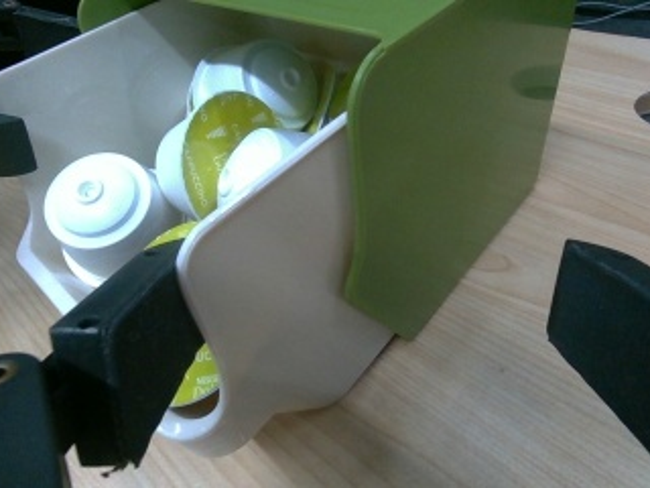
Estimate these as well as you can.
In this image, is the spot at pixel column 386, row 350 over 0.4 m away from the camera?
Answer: no
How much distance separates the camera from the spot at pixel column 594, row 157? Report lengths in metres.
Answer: Maybe 0.243 m.
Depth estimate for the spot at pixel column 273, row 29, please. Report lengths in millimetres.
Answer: It's about 193 mm away.
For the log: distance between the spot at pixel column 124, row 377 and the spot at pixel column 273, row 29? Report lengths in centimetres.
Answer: Roughly 17.3 cm in a straight line.
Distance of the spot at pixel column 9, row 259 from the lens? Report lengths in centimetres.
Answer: Close to 27.3 cm.
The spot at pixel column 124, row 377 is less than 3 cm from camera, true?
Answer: no
